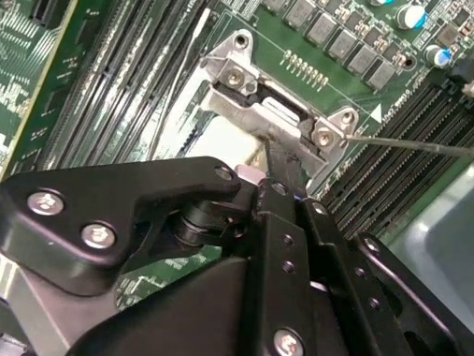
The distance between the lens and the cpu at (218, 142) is 16 centimetres.
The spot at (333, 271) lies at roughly 9 centimetres from the camera.
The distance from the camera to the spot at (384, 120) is 16 centimetres.
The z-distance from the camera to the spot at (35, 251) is 7 centimetres.
